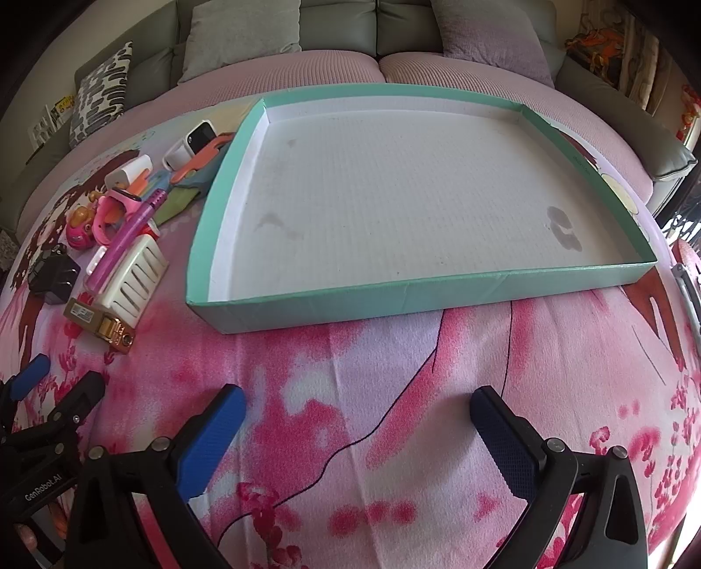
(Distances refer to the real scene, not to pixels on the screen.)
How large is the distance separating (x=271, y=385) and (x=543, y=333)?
5.22 inches

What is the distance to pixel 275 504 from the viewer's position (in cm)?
8.3

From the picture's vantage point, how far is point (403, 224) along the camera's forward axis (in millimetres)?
143

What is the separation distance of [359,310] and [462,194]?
0.366 feet

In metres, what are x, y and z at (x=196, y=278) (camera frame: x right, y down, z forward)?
(-0.069, -0.013, 0.102)

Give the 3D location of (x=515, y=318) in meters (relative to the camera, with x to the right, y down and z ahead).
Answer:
(0.080, 0.005, 0.117)

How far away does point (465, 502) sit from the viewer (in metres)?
0.08

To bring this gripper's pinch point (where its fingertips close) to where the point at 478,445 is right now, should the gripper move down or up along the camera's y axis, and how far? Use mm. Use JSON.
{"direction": "down", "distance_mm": 20}

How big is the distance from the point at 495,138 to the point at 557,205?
0.10 metres

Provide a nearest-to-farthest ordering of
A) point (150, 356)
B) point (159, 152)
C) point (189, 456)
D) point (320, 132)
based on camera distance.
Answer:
point (189, 456) < point (150, 356) < point (320, 132) < point (159, 152)

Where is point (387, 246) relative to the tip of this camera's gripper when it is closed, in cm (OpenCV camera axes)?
(1.6, -6.9, 0.8)

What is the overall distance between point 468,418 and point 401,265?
0.08m

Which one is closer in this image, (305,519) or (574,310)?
(305,519)

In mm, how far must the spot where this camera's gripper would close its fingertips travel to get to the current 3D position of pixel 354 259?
62

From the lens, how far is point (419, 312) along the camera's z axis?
0.388 ft

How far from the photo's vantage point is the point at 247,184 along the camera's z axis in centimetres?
16.5

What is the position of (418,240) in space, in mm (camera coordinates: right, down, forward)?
(33, -36, 138)

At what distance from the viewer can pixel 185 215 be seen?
0.16 m

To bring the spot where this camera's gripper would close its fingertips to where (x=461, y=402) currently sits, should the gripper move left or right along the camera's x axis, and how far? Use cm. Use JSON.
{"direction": "right", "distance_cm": 4.3}

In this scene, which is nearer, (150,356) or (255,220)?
(150,356)

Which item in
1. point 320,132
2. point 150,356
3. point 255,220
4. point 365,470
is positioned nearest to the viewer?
point 365,470

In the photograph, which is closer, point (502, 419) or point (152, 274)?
point (502, 419)

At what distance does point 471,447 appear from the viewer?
0.09 metres

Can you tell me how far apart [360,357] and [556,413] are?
9.9 cm

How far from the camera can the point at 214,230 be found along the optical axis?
12.3 cm

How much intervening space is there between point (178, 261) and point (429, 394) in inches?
6.37

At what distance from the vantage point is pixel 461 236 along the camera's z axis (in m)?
0.14
